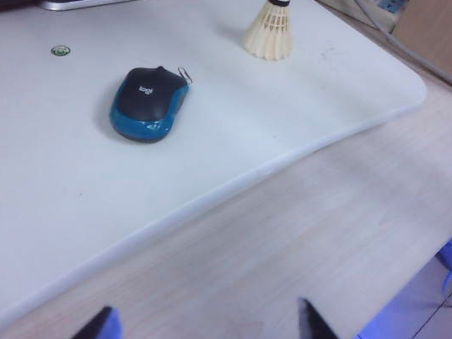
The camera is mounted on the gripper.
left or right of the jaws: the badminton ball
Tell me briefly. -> Confirmed: right.
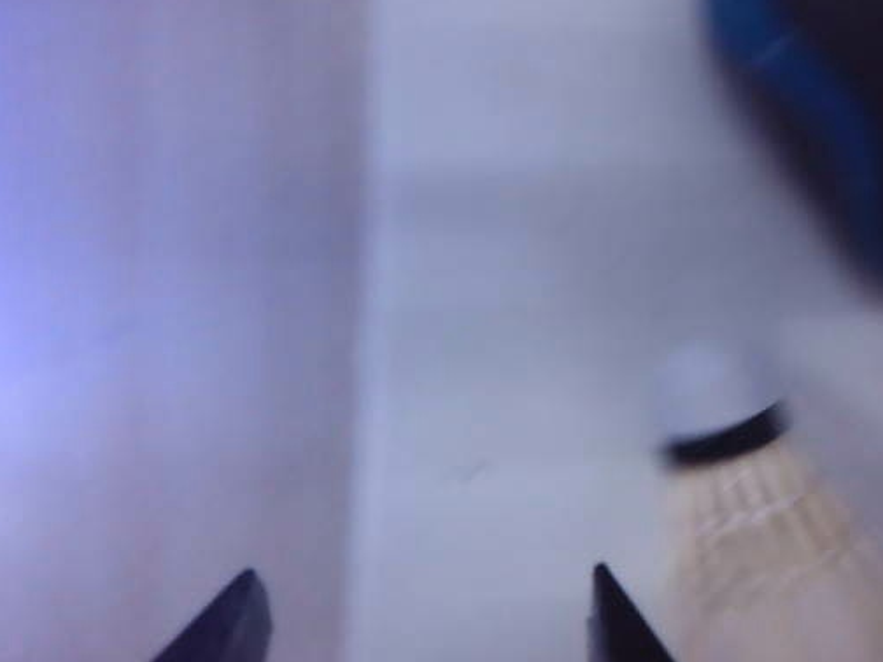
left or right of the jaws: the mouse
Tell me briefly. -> Confirmed: right.
